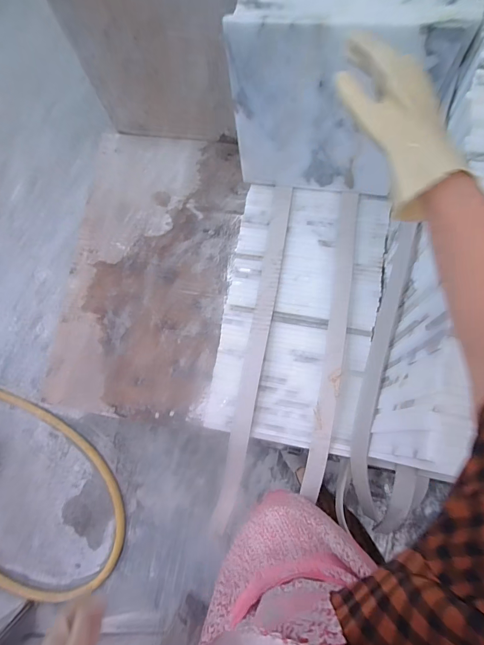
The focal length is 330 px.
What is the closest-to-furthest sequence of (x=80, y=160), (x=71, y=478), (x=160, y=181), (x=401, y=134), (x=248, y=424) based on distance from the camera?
(x=401, y=134), (x=248, y=424), (x=160, y=181), (x=71, y=478), (x=80, y=160)

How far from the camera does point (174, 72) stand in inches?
35.82

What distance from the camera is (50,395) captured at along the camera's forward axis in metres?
1.046

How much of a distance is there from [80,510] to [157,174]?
1247mm

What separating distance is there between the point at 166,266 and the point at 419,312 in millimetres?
799

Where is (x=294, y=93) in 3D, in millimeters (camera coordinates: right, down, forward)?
(81, -356, 513)

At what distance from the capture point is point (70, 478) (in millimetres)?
1244

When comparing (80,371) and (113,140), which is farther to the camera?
(113,140)

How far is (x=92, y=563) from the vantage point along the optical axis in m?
1.210

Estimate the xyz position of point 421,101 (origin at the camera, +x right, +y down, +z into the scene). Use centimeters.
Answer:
(15.5, -18.9, 28.3)

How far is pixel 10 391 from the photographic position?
130.0cm

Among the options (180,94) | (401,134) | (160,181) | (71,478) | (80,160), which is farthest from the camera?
(80,160)

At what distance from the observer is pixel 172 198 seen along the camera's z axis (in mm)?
1085

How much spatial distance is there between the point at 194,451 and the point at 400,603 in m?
1.071

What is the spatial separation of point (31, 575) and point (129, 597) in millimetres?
378

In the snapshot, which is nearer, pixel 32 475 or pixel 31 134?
pixel 32 475

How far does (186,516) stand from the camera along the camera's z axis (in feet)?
3.827

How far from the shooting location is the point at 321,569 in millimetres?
465

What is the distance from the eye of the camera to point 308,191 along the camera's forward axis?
2.337 ft

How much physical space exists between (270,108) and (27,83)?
144.7 cm

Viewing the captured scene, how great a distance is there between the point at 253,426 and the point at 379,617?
1.519ft

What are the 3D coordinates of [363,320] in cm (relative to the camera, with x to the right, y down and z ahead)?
(23.8, -0.3, 64.3)

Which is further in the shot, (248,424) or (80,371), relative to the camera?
(80,371)
